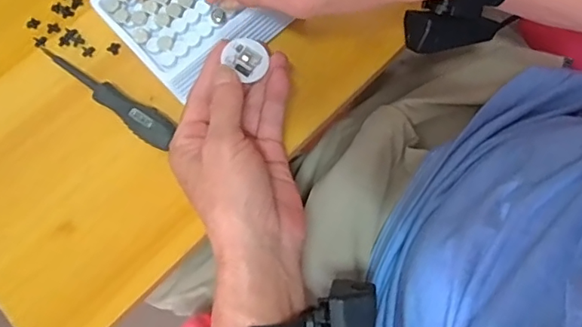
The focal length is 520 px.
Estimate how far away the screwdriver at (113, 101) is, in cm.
41.2
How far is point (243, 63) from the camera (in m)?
0.367
